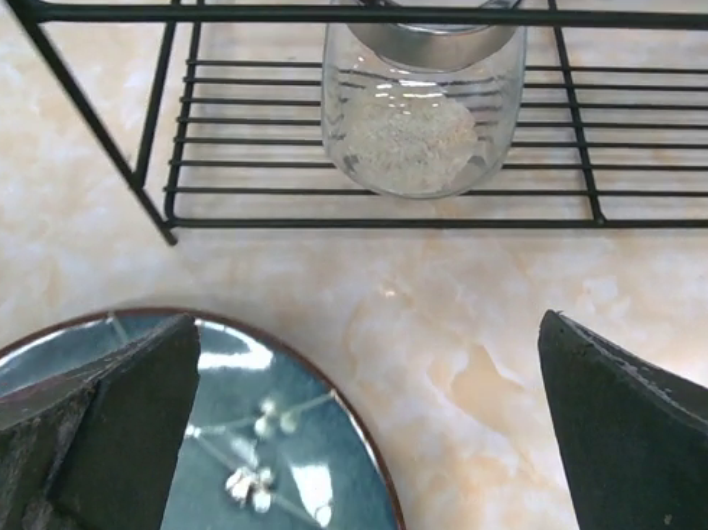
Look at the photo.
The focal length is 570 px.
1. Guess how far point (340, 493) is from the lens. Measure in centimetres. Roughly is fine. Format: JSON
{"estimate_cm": 22}
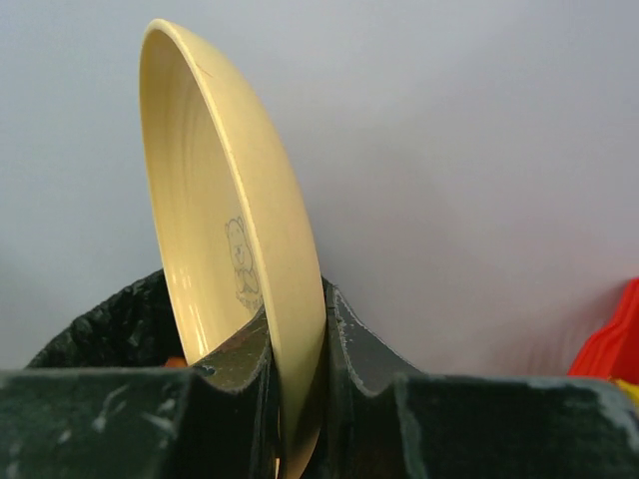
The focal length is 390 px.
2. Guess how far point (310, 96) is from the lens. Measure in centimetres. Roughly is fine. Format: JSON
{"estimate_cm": 29}
